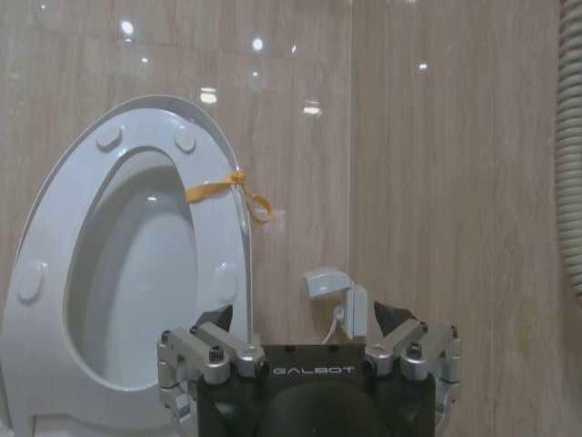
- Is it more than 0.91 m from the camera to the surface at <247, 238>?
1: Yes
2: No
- 2
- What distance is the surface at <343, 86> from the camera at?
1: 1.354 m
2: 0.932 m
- 2
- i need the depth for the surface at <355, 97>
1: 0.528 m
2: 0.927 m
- 2
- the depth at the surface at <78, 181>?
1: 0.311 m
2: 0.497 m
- 2
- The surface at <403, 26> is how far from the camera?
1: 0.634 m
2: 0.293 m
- 1
